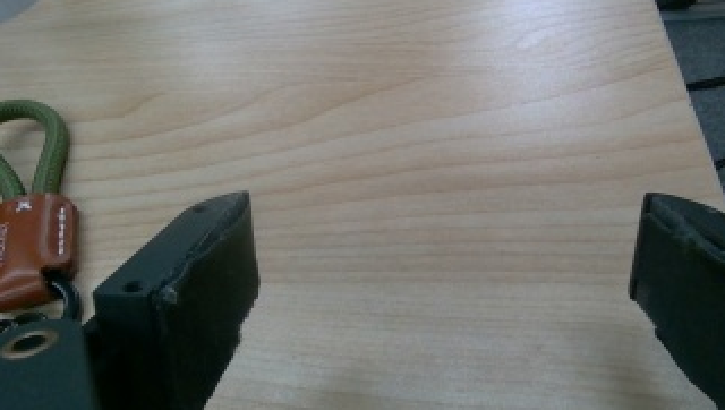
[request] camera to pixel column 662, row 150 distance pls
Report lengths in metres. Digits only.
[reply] 0.137
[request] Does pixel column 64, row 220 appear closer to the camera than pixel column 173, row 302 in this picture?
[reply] No
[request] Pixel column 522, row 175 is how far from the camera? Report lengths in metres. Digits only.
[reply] 0.143
